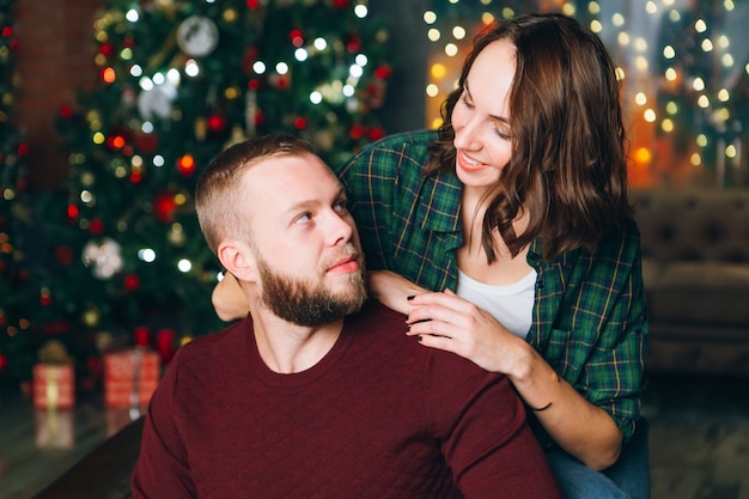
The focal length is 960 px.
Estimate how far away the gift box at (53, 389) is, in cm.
426.2
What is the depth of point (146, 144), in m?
4.355
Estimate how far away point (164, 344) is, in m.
4.551
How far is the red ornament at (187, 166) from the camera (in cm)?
421.9
